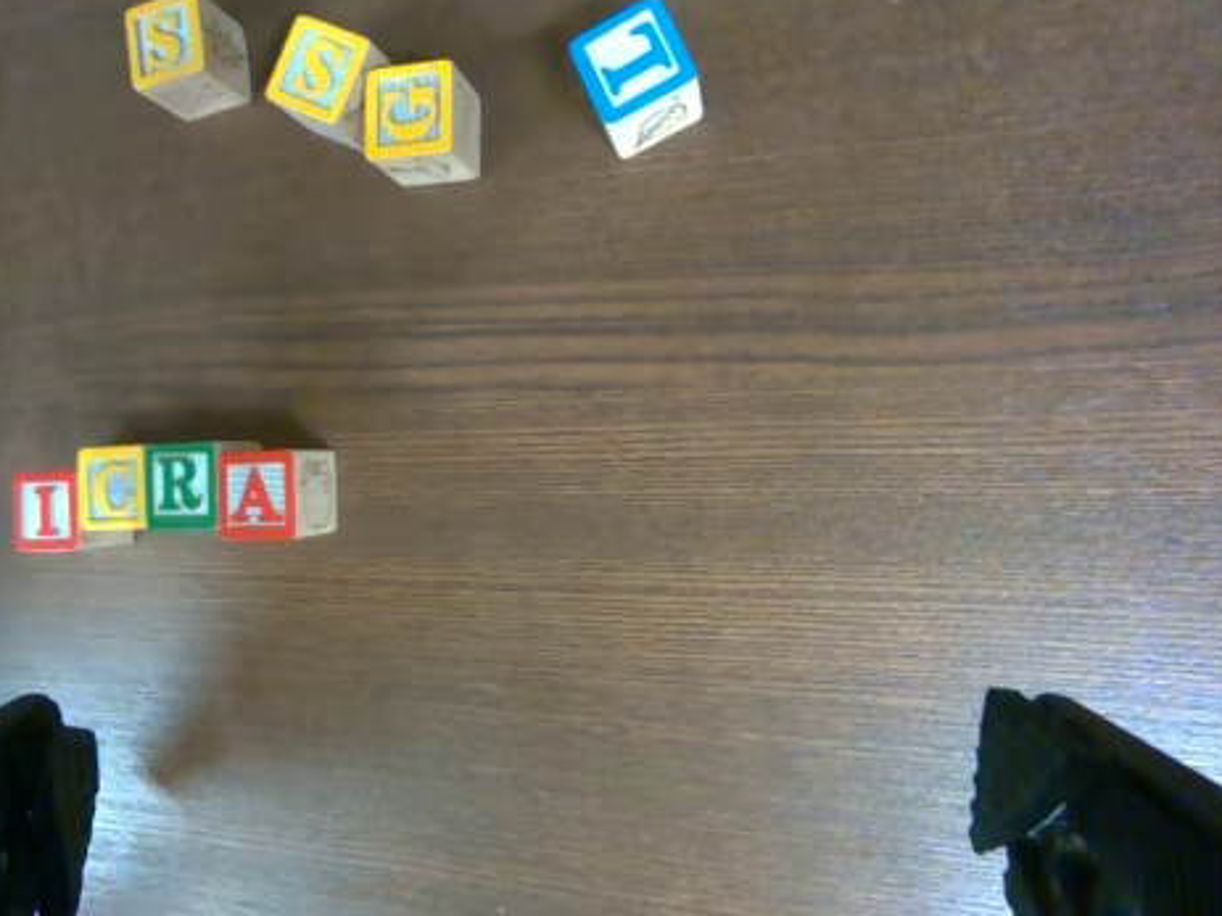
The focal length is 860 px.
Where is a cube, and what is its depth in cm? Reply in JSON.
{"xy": [188, 54], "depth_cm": 30.5}
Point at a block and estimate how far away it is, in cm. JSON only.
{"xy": [634, 59], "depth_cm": 25.7}
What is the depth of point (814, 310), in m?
0.270
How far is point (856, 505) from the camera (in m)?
0.265
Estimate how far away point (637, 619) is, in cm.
28.4
